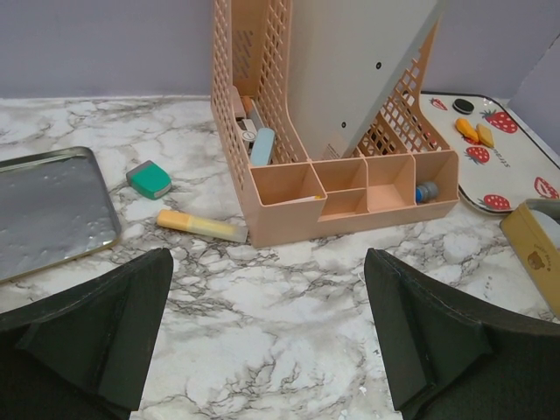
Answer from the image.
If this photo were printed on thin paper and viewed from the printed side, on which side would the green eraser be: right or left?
left
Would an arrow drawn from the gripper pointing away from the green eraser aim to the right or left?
right
